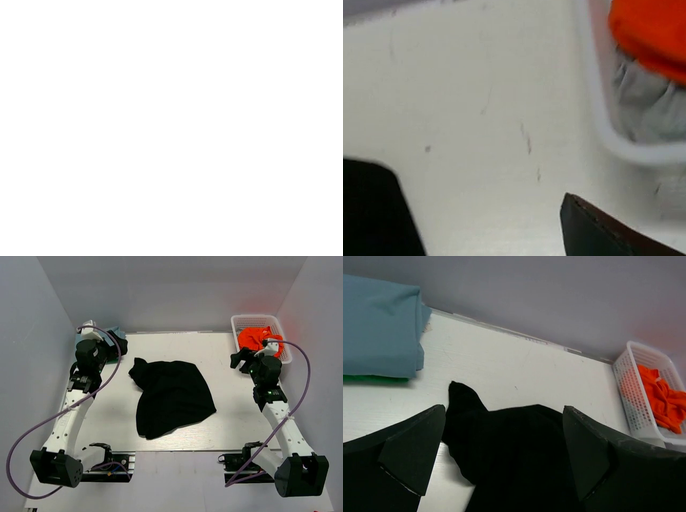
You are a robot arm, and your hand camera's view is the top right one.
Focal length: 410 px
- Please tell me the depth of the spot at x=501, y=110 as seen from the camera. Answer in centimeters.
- 44.9 centimeters
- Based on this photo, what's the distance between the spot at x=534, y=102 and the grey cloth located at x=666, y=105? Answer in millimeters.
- 131 millimeters
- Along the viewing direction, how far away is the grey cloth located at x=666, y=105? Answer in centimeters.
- 37.5 centimeters
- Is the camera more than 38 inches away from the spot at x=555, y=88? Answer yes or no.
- no
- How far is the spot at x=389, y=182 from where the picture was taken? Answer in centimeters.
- 42.5 centimeters
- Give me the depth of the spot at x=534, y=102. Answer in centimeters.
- 44.6 centimeters
